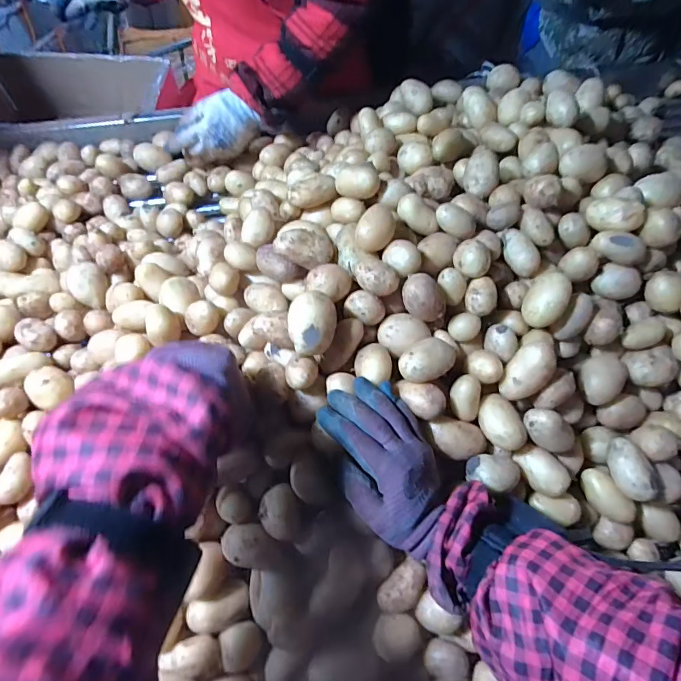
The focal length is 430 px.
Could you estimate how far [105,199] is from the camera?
69.9 cm

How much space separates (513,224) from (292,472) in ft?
1.207

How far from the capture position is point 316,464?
1.388 feet

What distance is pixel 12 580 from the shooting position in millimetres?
210

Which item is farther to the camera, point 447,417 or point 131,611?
point 447,417

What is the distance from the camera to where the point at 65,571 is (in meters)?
0.217

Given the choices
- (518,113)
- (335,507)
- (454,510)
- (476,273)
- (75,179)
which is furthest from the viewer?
(75,179)

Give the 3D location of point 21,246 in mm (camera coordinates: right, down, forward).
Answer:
(-466, -137, 630)

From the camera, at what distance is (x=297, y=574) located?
1.322ft

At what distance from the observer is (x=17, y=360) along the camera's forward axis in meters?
0.534

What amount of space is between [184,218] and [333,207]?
0.283 m

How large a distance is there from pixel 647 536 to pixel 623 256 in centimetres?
30.5

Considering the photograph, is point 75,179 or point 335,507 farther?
point 75,179

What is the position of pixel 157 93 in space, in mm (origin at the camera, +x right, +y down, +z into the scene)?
(-368, -498, 871)

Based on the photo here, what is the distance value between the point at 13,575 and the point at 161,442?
0.306 feet

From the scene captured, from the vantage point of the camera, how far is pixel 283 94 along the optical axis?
2.156 feet

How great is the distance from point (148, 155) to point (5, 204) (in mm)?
235

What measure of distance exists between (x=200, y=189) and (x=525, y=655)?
0.743 meters

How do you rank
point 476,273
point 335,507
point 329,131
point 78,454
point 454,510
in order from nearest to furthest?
1. point 78,454
2. point 454,510
3. point 335,507
4. point 476,273
5. point 329,131

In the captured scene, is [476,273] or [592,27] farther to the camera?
[592,27]

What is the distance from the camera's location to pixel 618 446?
17.43 inches

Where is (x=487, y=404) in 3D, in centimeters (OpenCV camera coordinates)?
(15.2, 6.6, 44.7)

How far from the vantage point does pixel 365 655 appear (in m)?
0.394
